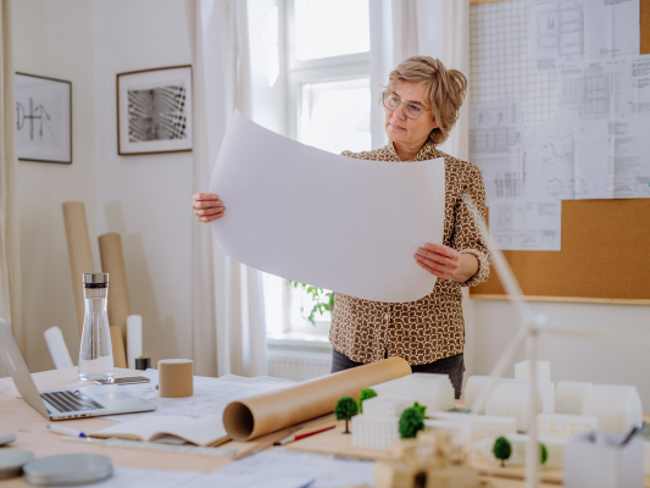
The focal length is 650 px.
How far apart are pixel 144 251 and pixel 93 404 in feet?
7.40

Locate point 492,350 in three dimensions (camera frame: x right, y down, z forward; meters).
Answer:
(0.69, 0.44, 2.68)

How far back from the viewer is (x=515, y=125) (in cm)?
262

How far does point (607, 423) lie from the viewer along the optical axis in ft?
3.40

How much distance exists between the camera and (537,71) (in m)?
2.58

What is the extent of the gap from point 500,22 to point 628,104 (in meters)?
0.60

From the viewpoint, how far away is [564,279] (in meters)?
2.55

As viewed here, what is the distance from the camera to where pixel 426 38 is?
2707mm

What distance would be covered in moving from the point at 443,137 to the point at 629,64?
40.9 inches

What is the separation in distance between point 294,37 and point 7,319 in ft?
6.41

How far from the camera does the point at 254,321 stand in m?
3.10

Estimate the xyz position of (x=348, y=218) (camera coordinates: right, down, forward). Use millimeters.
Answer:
(52, -56, 1463)

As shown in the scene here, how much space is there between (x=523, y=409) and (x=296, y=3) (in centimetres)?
277

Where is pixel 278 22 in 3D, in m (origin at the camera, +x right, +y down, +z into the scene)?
(-0.24, -1.14, 3.34)

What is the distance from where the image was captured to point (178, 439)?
1155 millimetres

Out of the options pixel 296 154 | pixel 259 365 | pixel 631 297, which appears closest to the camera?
pixel 296 154

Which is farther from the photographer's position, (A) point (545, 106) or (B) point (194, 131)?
(B) point (194, 131)

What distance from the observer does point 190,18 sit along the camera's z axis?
3204 mm

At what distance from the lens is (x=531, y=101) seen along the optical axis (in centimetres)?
259

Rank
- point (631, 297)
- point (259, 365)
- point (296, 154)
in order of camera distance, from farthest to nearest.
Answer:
1. point (259, 365)
2. point (631, 297)
3. point (296, 154)

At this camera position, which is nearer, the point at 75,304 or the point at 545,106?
the point at 545,106

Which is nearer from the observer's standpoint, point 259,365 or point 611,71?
point 611,71

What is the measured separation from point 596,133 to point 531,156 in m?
0.25
